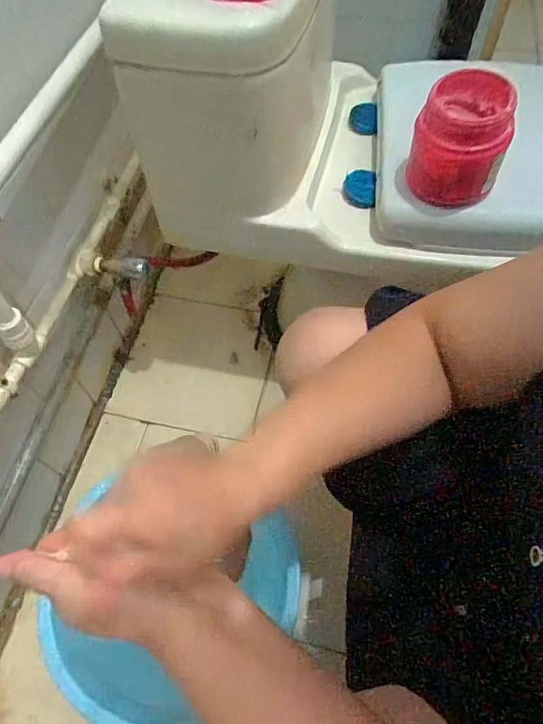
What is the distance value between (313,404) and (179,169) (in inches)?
13.95

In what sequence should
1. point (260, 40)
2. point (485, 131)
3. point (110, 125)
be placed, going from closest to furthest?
point (260, 40), point (485, 131), point (110, 125)

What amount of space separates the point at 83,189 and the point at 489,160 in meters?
0.652

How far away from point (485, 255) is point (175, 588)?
0.512m

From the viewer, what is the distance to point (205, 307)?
3.439 ft

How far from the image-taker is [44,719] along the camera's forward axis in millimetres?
703

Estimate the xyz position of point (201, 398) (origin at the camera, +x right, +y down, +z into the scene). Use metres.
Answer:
(-0.143, 0.075, 0.965)

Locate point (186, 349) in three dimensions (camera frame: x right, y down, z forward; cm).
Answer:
(-18.2, -2.6, 100.9)

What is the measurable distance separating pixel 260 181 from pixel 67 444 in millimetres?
596

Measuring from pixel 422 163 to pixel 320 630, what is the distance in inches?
26.69

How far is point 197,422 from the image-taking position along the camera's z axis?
3.116 ft

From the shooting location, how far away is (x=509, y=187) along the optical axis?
0.526 metres

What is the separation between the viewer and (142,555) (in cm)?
26.8

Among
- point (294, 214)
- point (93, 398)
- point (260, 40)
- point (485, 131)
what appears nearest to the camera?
point (260, 40)

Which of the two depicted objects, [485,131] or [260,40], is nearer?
[260,40]

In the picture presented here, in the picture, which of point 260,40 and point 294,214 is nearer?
point 260,40

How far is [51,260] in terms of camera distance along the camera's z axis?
0.687 m

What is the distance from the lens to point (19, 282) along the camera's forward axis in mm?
666

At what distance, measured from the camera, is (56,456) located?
0.852 metres

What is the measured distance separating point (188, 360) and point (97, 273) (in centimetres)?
31.6

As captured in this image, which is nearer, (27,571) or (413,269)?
(27,571)

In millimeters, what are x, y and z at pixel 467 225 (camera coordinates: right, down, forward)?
(232, -162, 561)

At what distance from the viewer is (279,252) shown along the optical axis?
622 mm
